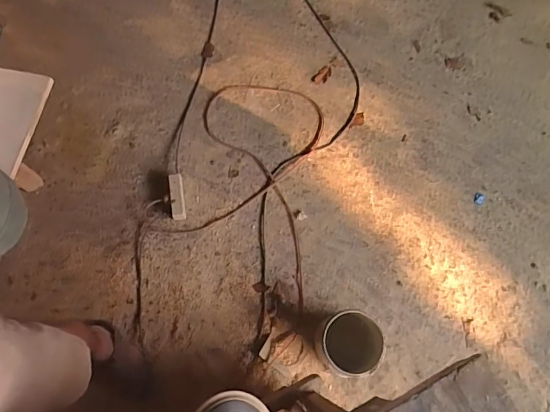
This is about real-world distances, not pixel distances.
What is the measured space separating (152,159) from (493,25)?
5.107 feet

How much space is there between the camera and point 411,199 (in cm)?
156.6

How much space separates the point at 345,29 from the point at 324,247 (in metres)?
1.005

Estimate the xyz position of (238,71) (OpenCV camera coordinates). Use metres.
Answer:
(-0.152, -0.563, 1.735)

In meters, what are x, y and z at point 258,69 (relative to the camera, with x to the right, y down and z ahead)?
(-0.071, -0.584, 1.781)

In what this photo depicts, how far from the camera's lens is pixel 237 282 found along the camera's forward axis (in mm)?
1418

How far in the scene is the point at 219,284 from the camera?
4.641 ft

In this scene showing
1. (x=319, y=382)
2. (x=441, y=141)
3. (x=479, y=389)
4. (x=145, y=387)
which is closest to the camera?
(x=479, y=389)

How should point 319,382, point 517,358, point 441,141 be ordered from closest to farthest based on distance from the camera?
point 319,382 < point 517,358 < point 441,141

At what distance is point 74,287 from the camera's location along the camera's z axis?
1388 millimetres

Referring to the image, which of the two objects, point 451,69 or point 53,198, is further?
point 451,69

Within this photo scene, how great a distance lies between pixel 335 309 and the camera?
4.549 ft

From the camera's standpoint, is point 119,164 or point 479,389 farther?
point 119,164

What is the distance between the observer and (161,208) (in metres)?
1.491

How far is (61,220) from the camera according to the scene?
149.1 centimetres

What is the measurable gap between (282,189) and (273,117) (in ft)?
1.067

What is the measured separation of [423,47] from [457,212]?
773mm

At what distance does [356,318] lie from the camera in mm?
1249

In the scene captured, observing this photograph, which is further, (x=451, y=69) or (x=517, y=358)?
(x=451, y=69)

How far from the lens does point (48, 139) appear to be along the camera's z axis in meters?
1.609

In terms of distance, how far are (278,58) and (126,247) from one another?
1.007 meters

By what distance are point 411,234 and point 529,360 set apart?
566 mm

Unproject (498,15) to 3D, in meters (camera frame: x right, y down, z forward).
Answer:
(0.969, -0.827, 1.791)
